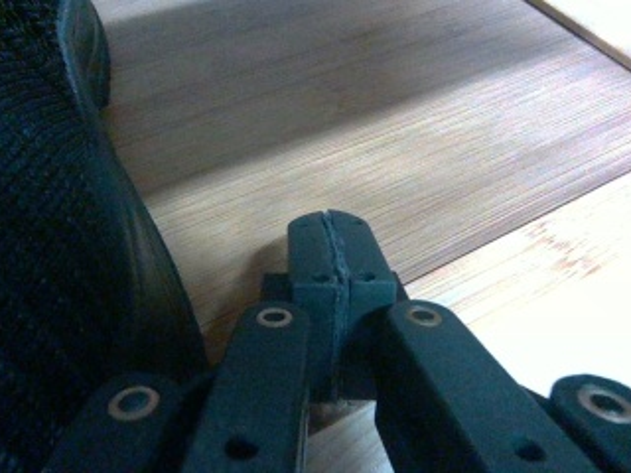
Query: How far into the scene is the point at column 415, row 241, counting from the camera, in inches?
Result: Maybe 4.9 in.
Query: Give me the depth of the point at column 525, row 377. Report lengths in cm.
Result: Roughly 10.5 cm from the viewpoint.
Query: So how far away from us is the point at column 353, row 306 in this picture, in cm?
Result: Its depth is about 7.6 cm.
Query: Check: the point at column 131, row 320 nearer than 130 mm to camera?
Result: Yes.
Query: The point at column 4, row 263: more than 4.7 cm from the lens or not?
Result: Yes.
